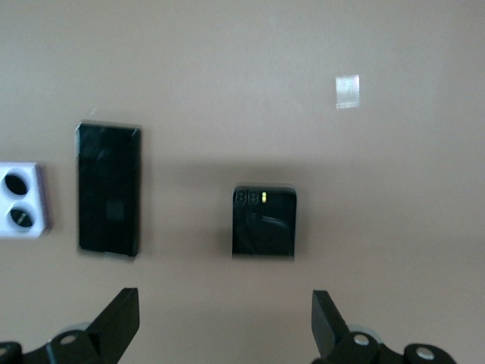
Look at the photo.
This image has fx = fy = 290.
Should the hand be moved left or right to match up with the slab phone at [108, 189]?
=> Left.
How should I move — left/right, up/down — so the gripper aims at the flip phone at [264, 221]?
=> Right 3.1 cm / up 0.9 cm.
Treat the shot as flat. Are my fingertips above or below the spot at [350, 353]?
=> Above.
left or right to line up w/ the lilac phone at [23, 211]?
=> Left.
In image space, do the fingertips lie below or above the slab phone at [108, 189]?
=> Below.
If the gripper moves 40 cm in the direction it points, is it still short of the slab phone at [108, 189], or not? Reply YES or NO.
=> NO.
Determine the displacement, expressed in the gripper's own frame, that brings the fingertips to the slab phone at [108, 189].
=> Left 14.5 cm / up 4.2 cm / forward 17.2 cm.
